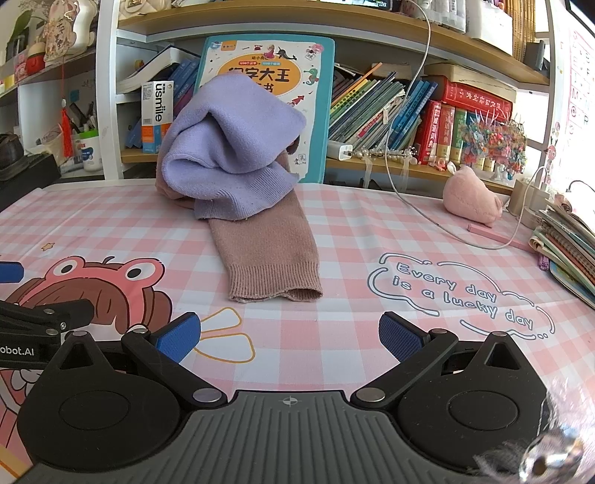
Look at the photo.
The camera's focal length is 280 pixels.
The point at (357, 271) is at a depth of 24.5 cm.
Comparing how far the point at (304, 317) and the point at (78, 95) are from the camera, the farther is the point at (78, 95).
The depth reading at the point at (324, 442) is 4.1 cm.
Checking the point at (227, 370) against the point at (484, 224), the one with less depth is the point at (227, 370).
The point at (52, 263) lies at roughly 22.0 cm from the camera.
